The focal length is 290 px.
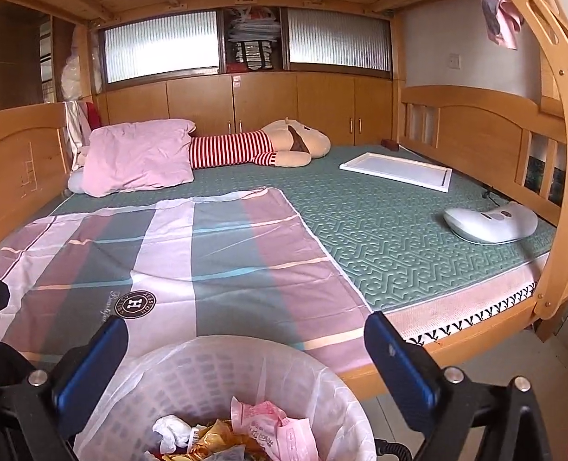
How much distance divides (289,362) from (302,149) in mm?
1177

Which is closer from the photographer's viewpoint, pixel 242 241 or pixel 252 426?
pixel 252 426

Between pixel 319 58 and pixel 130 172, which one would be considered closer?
pixel 130 172

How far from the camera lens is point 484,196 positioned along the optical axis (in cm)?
94.9

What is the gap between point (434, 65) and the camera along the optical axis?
4.229ft

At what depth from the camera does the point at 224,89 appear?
4.868 feet

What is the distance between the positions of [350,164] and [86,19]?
5.597ft

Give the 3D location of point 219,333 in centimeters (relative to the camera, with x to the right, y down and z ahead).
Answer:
(-9.7, 15.9, 41.1)

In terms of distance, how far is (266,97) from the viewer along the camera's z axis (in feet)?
5.092

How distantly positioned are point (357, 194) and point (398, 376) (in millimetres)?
916

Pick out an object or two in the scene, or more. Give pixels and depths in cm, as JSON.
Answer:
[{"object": "pink wrapper", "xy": [279, 433], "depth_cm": 25.0}, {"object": "crumpled white tissue", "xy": [171, 429], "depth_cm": 26.8}, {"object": "white lined trash basket", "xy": [206, 366], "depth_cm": 30.4}]

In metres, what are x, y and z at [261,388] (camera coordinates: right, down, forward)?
(-0.022, 0.189, 0.303)

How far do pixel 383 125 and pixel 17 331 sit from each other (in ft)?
6.781

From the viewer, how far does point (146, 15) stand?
3.712ft

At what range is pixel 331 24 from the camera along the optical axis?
1447 millimetres

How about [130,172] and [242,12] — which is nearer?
[130,172]

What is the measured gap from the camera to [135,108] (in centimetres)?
140.3

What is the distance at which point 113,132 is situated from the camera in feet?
3.658
